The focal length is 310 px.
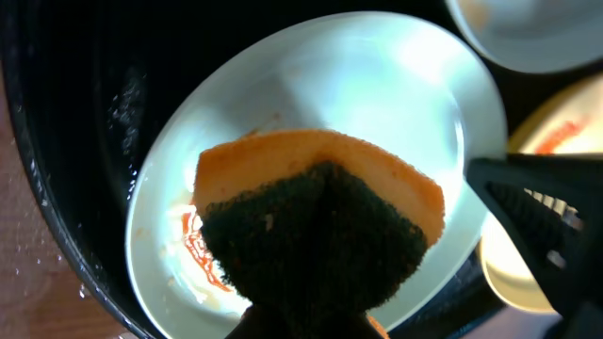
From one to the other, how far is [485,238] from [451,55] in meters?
0.136

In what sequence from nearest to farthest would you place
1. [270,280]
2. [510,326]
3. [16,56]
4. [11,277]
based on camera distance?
[270,280], [16,56], [11,277], [510,326]

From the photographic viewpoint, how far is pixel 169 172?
123mm

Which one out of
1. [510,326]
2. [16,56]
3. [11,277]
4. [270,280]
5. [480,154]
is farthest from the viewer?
[510,326]

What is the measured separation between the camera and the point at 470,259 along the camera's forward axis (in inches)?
8.99

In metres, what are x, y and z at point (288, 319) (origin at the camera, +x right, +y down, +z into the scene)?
(-0.003, 0.032, 0.066)

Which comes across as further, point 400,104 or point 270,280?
point 400,104

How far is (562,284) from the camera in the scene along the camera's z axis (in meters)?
0.126

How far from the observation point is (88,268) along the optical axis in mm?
122

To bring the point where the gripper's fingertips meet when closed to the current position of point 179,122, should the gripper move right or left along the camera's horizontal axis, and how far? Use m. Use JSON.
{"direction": "left", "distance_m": 0.047}

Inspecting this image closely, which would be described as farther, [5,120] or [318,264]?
[5,120]

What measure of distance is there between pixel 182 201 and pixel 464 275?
0.717 feet

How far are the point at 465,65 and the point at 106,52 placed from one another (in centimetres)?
14.8

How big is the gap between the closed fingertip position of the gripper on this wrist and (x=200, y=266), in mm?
69

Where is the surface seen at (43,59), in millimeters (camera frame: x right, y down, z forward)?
(-82, -35, 96)

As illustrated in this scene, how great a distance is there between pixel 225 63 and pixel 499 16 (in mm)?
133

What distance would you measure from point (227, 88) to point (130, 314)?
0.107 metres

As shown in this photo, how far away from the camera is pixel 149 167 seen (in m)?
0.119

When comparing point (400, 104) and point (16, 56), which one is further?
point (400, 104)

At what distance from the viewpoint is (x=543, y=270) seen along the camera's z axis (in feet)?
0.439

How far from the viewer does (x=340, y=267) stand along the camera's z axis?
6.7 cm

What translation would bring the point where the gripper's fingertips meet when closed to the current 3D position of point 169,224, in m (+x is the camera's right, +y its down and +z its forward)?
(-0.057, -0.010, 0.036)

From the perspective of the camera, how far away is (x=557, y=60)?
15.9 cm

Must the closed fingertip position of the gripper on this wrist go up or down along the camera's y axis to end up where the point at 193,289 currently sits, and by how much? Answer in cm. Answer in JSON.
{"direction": "down", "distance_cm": 2.4}

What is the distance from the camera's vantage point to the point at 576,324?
0.367 ft

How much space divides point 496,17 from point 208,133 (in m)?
0.145

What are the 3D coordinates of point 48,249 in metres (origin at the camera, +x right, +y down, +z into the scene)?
(-0.103, 0.032, 0.122)
